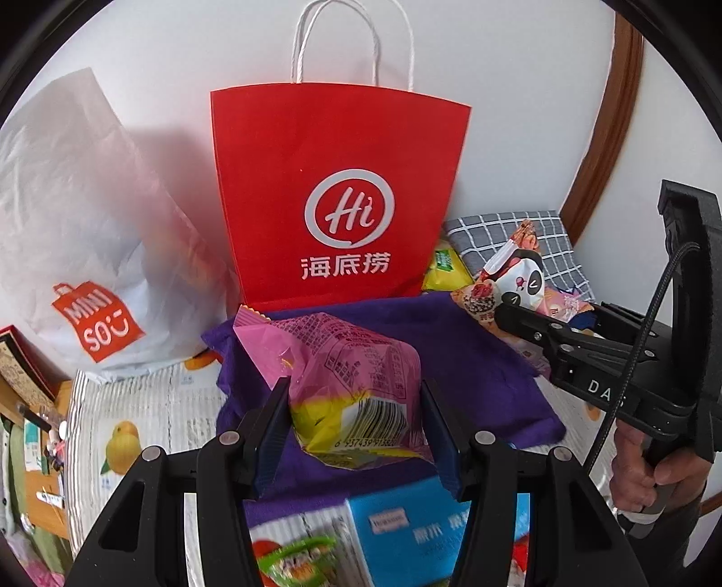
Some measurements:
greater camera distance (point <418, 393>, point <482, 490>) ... point <418, 393>
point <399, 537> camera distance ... 14.8 centimetres
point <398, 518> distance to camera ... 15.8 centimetres
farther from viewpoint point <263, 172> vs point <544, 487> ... point <263, 172>
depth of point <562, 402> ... 29.5 centimetres
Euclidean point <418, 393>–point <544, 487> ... 6.4 centimetres
